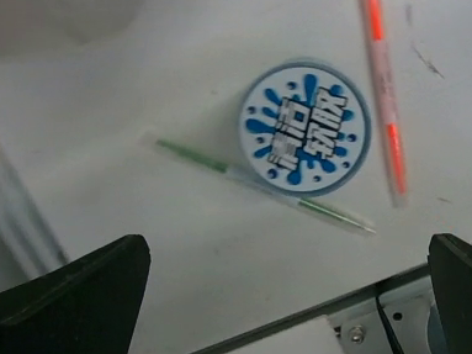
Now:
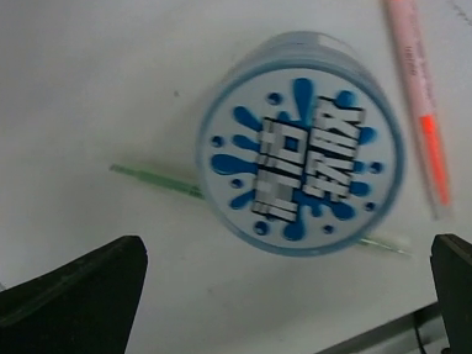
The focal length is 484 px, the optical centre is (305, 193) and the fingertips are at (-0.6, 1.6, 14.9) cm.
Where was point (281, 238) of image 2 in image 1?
[285, 182]
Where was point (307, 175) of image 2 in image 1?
[307, 139]
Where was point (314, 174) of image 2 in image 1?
[312, 138]
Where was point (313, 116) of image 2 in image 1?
[315, 99]
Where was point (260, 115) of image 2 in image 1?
[281, 95]
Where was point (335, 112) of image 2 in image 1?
[329, 98]
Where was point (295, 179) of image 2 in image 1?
[299, 141]
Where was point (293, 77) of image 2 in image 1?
[305, 72]
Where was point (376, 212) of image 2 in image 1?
[349, 169]
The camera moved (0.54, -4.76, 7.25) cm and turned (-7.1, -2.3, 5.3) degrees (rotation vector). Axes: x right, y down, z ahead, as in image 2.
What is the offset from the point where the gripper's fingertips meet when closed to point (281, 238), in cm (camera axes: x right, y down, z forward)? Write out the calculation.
Match in image 1: (285, 182)
Lens distortion: small
Without the rotation = (285, 182) rotated by (7.1, 2.3, -5.3) degrees = (301, 123)
Parallax in y = 123 − 238 = -115 px
Pixels from centre = 123 − 193 = -70 px
Depth = (focal length × move down − pixels from centre × move ahead) / parallax = (484 × (-4.76) − (-70) × 7.25) / (-115) = (-2303.84 − (-507.5)) / (-115) = -1796.34 / (-115) = 15.6 cm
Right of the camera = (x − centre x) × depth / focal length = (281 − 305) × 15.6 / 484 = -0.8 cm
Down from the camera = (y − centre y) × depth / focal length = (238 − 193) × 15.6 / 484 = 1.5 cm
From the fingertips = (right, down, depth) − fingertips = (-0.8, 1.5, 15.6) − (-0.6, 1.6, 14.9) = (-0.2, -0.1, 0.7) cm
Is that point where the fingertips would close? maybe
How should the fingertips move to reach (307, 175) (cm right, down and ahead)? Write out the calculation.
Match in image 1: (307, 139)
Lens distortion: small
Without the rotation = (307, 139) rotated by (7.1, 2.3, -5.3) degrees = (319, 76)
Parallax in y = 76 − 175 = -99 px
Pixels from centre = 76 − 193 = -117 px
Depth = (focal length × move down − pixels from centre × move ahead) / parallax = (484 × (-4.76) − (-117) × 7.25) / (-99) = (-2303.84 − (-848.25)) / (-99) = -1455.59 / (-99) = 14.7 cm
Right of the camera = (x − centre x) × depth / focal length = (307 − 305) × 14.7 / 484 = 0.1 cm
Down from the camera = (y − centre y) × depth / focal length = (175 − 193) × 14.7 / 484 = -0.5 cm
From the fingertips = (right, down, depth) − fingertips = (0.1, -0.5, 14.7) − (-0.6, 1.6, 14.9) = (0.7, -2.1, -0.2) cm
Is that point where the fingertips would close? maybe
